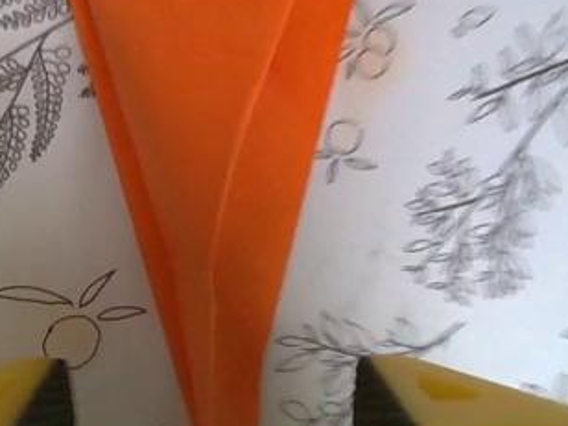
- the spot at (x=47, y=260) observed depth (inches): 4.1
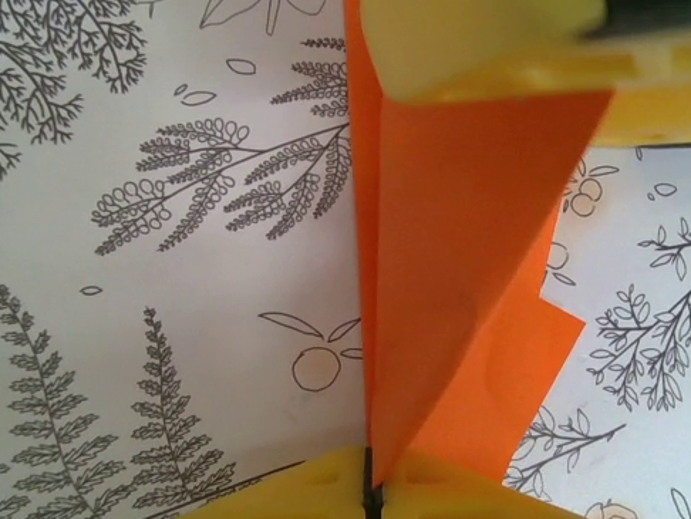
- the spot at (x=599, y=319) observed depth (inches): 4.3
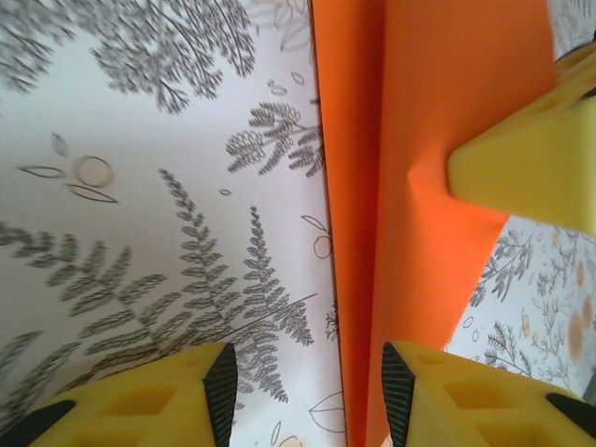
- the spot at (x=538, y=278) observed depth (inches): 10.0
